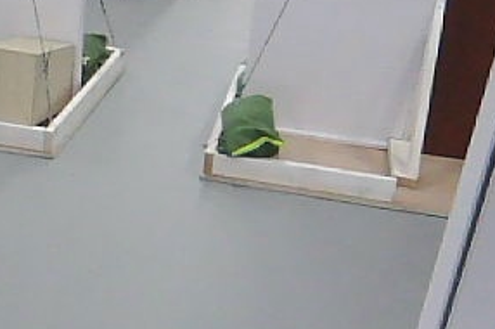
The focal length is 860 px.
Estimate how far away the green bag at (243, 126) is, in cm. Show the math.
Actual size ≈ 16.8 cm
Edge pixels: (222, 126), (274, 126)
Size in the image = 274 − 222 = 52 px
Distance from the camera = focal length × actual size / size in the image = 860 × 16.8 / 52 = 277.8 cm
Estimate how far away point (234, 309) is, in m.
2.08
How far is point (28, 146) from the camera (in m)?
2.85
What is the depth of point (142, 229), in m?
2.42
